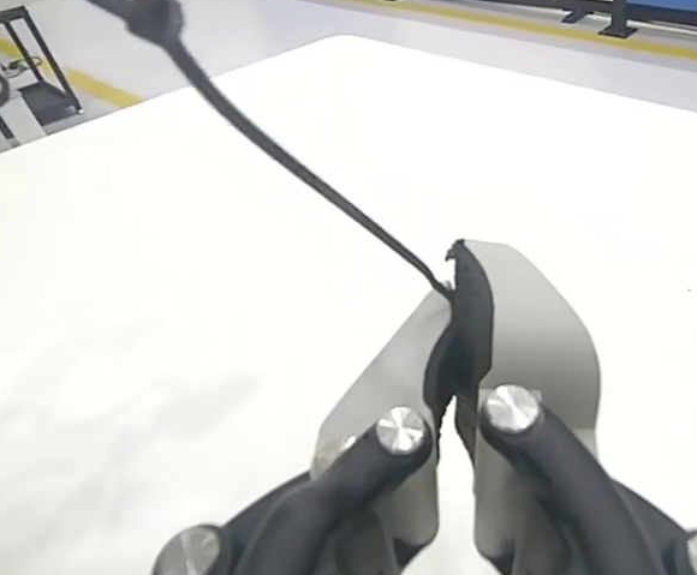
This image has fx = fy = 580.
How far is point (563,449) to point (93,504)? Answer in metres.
About 0.234m, straight-line.

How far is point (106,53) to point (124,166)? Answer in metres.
About 2.429m, straight-line.

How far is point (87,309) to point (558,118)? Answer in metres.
About 0.372m, straight-line.

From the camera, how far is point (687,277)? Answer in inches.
10.9in or so.

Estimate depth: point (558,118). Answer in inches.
I'd say 17.0in.

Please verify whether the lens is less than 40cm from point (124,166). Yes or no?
No

